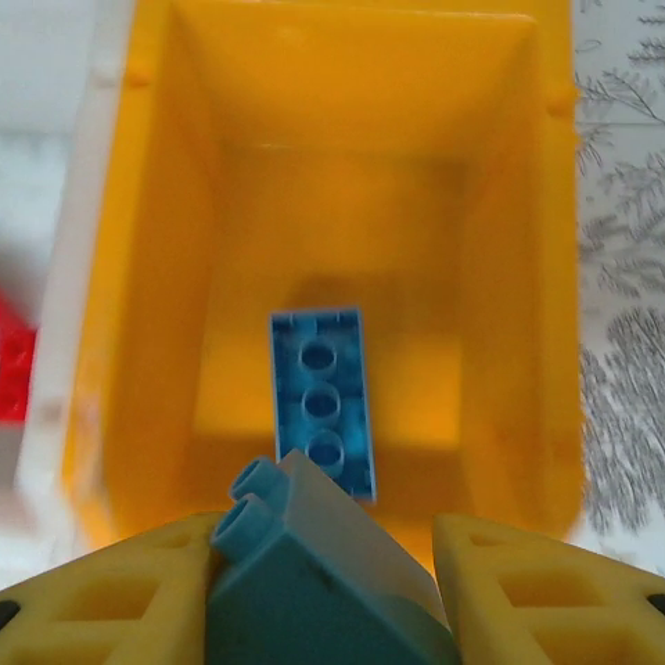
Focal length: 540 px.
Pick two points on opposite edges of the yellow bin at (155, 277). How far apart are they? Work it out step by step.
Physical span ≈ 11.9 cm
Edge pixels: (90, 283), (577, 283)
Apparent span = 577 − 90 = 487 px
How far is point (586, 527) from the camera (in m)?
0.195
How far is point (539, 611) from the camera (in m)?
0.060
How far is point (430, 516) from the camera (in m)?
0.194
